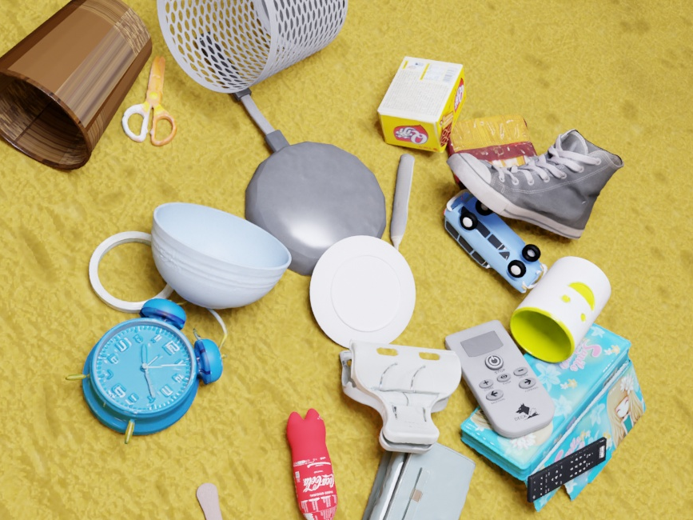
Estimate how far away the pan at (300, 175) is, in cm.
89.9
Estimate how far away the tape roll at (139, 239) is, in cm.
80.6
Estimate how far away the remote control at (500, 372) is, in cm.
84.9
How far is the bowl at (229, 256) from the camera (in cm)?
78.7
